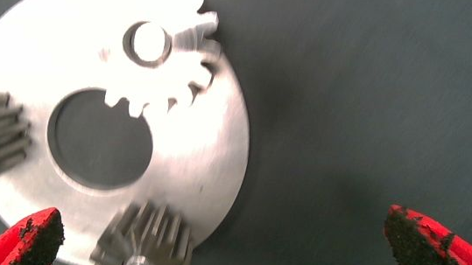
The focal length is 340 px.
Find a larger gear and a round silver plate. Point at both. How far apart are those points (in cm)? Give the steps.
Larger gear: at (155, 57), depth ≈ 13.3 cm
Round silver plate: at (38, 55), depth ≈ 14.3 cm
Difference in the image plane ≈ 5.1 cm
Depth difference = 14.3 − 13.3 = 1.0 cm
Total distance = √(difference in the image plane² + depth difference²) = √(5.1² + 1.0²) = 5.2 cm
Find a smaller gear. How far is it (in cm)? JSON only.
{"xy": [142, 254], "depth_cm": 13.1}
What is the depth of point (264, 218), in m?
0.161
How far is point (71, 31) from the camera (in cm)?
13.9
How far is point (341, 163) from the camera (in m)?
0.149
